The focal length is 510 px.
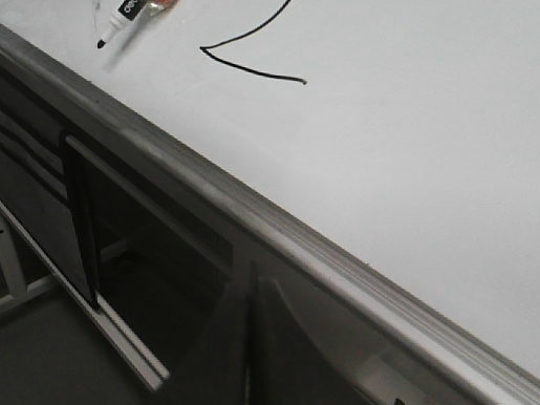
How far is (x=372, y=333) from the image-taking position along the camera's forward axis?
0.790ft

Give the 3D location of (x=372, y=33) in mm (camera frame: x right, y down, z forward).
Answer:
(55, -90, 273)

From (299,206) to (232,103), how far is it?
85 mm

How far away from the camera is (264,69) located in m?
0.306

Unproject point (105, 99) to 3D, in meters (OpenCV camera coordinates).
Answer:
(-0.122, -0.077, 0.376)

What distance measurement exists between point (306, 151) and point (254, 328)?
194 millimetres

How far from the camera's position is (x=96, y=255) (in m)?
0.674

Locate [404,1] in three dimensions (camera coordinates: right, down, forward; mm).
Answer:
(70, -105, 268)

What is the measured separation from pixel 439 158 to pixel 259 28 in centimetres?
14.4

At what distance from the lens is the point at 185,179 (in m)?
0.313

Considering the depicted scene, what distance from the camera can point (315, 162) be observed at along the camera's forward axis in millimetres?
273

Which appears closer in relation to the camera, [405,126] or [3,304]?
[405,126]

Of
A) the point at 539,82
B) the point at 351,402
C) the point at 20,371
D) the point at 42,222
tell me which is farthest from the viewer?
the point at 20,371

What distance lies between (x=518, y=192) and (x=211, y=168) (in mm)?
166

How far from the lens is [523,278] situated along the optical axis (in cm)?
21.2

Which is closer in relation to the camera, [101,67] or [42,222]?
[101,67]

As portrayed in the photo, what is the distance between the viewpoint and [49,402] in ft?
3.687

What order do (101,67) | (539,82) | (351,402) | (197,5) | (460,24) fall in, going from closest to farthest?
(351,402), (539,82), (460,24), (197,5), (101,67)

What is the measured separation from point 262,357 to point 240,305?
0.050 feet

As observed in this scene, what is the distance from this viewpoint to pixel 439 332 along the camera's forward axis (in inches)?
8.62

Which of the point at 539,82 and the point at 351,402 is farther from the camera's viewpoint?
the point at 539,82

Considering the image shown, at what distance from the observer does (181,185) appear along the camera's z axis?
318mm
